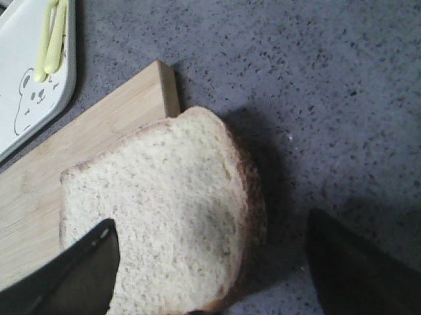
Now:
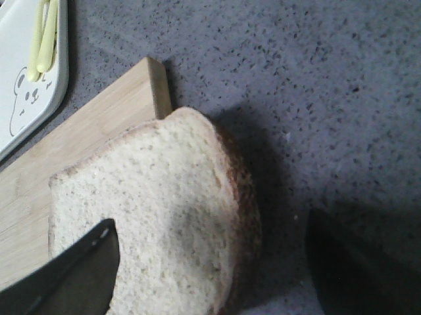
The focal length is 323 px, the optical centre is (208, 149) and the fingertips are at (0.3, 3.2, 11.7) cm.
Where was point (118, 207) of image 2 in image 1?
[130, 199]
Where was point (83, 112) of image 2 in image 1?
[91, 112]
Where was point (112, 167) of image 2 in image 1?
[125, 162]
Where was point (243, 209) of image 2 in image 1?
[251, 199]
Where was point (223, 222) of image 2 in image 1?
[233, 210]
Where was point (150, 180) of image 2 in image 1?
[162, 173]
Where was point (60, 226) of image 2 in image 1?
[71, 218]
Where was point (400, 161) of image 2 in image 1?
[392, 157]
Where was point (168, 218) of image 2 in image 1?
[180, 208]
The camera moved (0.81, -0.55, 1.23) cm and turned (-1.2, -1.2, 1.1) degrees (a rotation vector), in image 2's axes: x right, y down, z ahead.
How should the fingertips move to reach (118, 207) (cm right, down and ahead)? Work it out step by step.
Same point in image 1: (130, 199)
Lens distortion: small
With the camera's turn undone = (130, 199) rotated by (1.2, 1.2, -1.1) degrees = (138, 193)
Disparity in x = 138 - 118 = 20 px
Pixels from centre = 138 - 208 = -70 px
Depth = (focal length * move right - pixels from centre * move ahead) / disparity = (323 * 0.81 - (-70) * 1.23) / 20 = (261.63 - (-86.1)) / 20 = 347.73 / 20 = 17.4 cm
Right of the camera = (x - centre x) * depth / focal length = (118 - 208) * 17.4 / 323 = -4.8 cm
Down from the camera = (y - centre y) * depth / focal length = (207 - 149) * 17.4 / 323 = 3.1 cm
Offset = (right, down, depth) - fingertips = (-4.8, 3.1, 17.4) - (0.3, 3.2, 11.7) = (-5.1, -0.1, 5.7) cm
Between the fingers? no
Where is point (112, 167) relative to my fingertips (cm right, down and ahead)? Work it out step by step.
Same point in image 1: (125, 162)
Lens distortion: small
With the camera's turn undone = (125, 162) rotated by (1.2, 1.2, -1.1) degrees = (132, 157)
Disparity in x = 132 - 112 = 20 px
Pixels from centre = 132 - 208 = -76 px
Depth = (focal length * move right - pixels from centre * move ahead) / disparity = (323 * 0.81 - (-76) * 1.23) / 20 = (261.63 - (-93.48)) / 20 = 355.11 / 20 = 17.8 cm
Right of the camera = (x - centre x) * depth / focal length = (112 - 208) * 17.8 / 323 = -5.3 cm
Down from the camera = (y - centre y) * depth / focal length = (167 - 149) * 17.8 / 323 = 1.0 cm
Offset = (right, down, depth) - fingertips = (-5.3, 1.0, 17.8) - (0.3, 3.2, 11.7) = (-5.6, -2.2, 6.1) cm
Between the fingers? no
